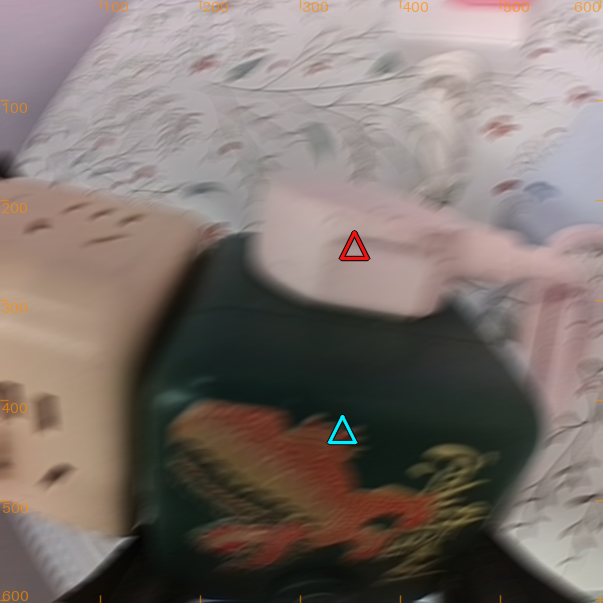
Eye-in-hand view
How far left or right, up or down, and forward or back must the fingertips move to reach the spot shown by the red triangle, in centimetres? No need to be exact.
right by 1 centimetre / up by 7 centimetres / back by 1 centimetre
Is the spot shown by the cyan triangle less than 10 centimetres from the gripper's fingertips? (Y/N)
Y
